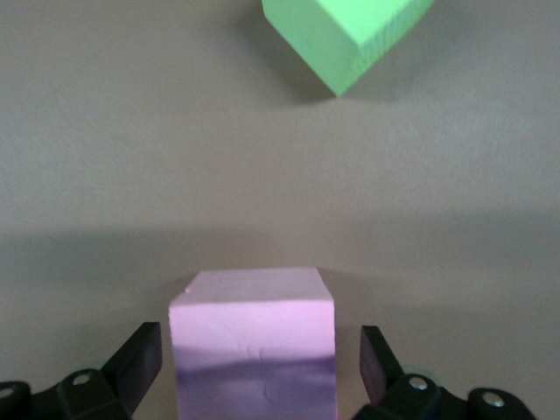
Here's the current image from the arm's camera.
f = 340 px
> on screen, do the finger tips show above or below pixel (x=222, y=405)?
above
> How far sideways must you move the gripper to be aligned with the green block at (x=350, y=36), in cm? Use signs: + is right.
+3.5
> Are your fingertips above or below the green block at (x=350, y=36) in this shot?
below
